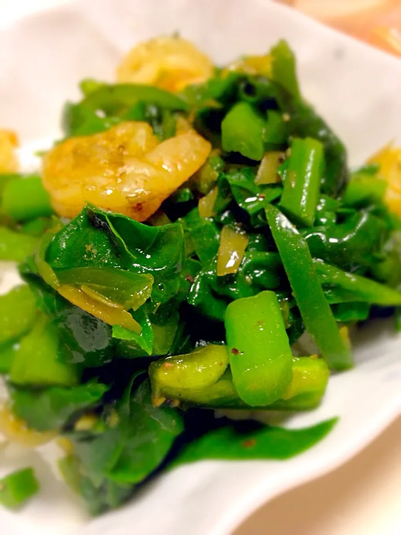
real distance pixel column 270, row 366 to the golden-brown shrimp at column 121, row 170:
61mm
the golden-brown shrimp at column 121, row 170 distance to camera:
179mm
the thick vegetable stalk piece at column 221, row 384 camera range:
175mm
range to pixel column 297, row 266:
178mm
camera range to pixel column 44, row 409:
191mm
